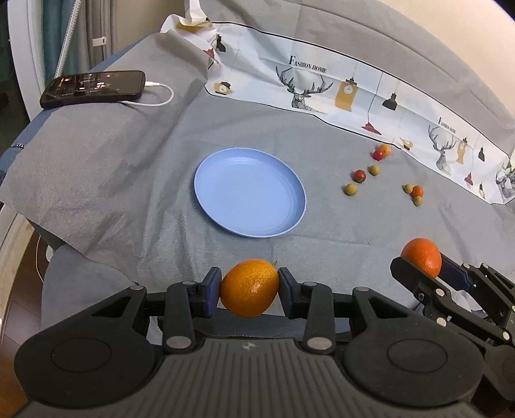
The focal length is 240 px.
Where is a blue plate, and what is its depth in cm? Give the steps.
Pixel: (245, 189)
Opposite edges: (198, 167), (301, 218)
Size in the image = sqrt((301 - 198)**2 + (218 - 167)**2) = 115 px
Actual size ~ 19.2 cm
Depth = focal length * actual size / size in the image = 240 * 19.2 / 115 = 40.1 cm
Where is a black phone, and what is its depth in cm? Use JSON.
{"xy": [106, 86], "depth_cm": 25.1}
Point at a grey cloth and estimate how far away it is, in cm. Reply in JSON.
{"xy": [104, 176], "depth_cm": 22.9}
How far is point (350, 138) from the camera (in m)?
0.60
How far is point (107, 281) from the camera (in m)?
0.22
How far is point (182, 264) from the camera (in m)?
0.32
